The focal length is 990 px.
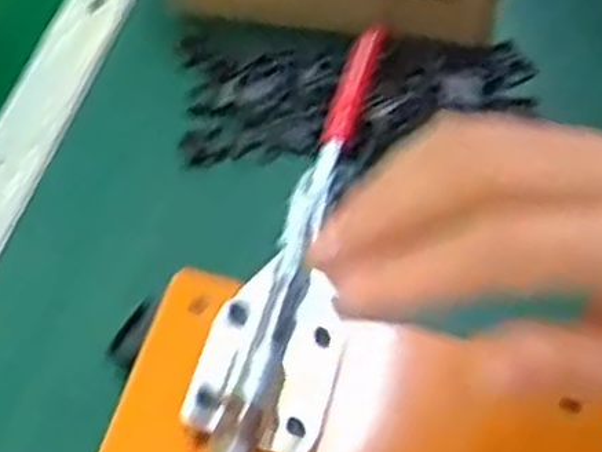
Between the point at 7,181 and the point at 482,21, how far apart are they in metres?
0.298

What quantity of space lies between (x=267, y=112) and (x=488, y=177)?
0.301m

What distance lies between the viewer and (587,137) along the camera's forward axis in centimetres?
30.2

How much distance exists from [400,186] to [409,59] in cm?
31.3

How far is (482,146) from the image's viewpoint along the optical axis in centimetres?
29.6

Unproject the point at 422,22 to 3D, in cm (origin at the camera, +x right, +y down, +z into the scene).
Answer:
(7.2, -12.3, 60.1)

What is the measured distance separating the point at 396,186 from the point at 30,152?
1.062 feet

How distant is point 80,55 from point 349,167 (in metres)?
0.181

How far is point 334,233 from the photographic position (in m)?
0.296

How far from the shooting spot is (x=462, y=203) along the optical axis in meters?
0.280

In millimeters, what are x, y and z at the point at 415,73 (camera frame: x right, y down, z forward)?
(67, -90, 588)

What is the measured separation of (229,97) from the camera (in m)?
0.588

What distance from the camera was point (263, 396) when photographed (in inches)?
13.88

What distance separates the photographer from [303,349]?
0.402 m

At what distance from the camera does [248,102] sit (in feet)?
1.910

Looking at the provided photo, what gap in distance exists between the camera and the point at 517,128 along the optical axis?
0.303 metres

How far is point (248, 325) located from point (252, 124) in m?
0.198

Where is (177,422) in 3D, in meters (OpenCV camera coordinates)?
(-0.047, 0.074, 0.375)
